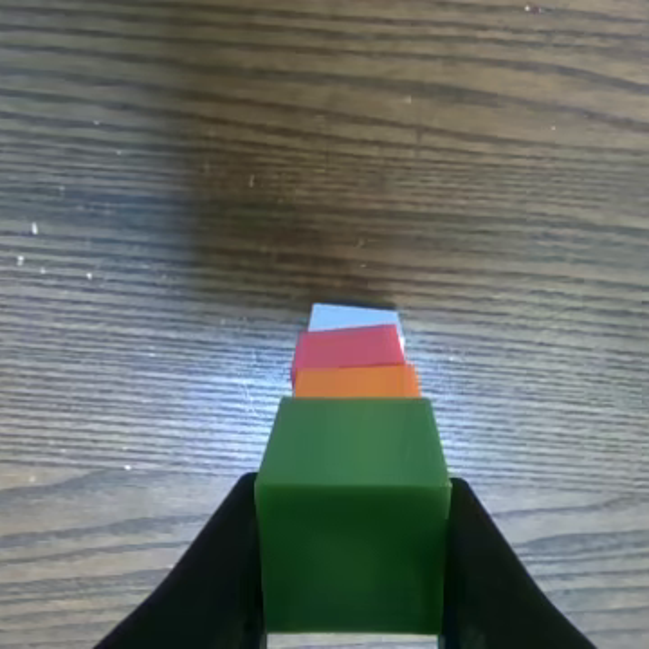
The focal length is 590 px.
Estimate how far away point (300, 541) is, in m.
0.079
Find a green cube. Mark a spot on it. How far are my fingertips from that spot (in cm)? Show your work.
Where the fingertips would meet: pixel (352, 512), depth ≈ 9.9 cm
Green cube: pixel (350, 476), depth ≈ 7.8 cm
Forward = object depth - fingertip depth = 7.8 - 9.9 = -2.1 cm
Right of the fingertips ≈ 0.0 cm
Down from the fingertips ≈ -1.1 cm
Straight-line distance = sqrt(forward^2 + right^2 + down^2) = sqrt((-2.1)^2 + 0.0^2 + (-1.1)^2) = 2.4 cm
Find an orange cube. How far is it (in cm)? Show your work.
Position in the image: (386, 381)
Edges: (296, 381), (417, 381)
Span in the image = 417 - 296 = 121 px
Real span ≈ 2.5 cm
Depth = focal length * real span / span in the image = 590 * 2.5 / 121 = 12.2 cm
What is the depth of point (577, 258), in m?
0.177
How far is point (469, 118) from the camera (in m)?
0.165
